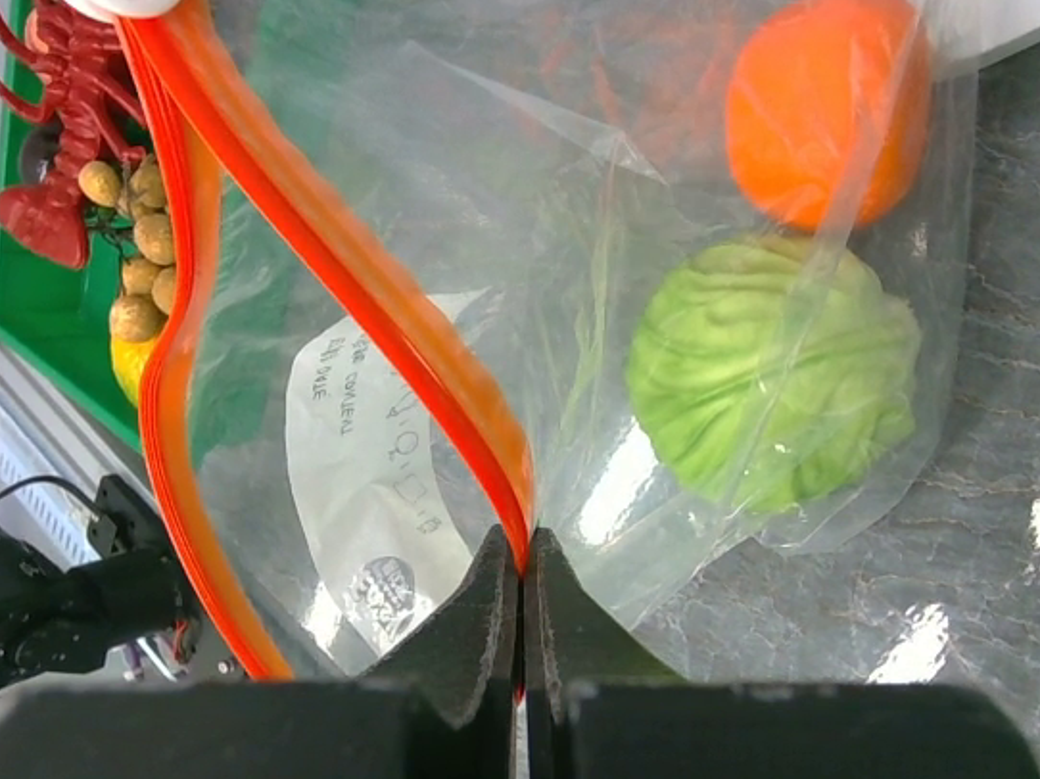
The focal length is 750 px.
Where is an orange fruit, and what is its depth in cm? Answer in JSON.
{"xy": [833, 77], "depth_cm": 21.9}
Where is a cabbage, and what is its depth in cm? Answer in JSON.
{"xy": [770, 369], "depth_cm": 23.2}
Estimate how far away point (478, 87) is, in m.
0.35
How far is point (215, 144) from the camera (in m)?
0.12
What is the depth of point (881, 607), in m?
0.31
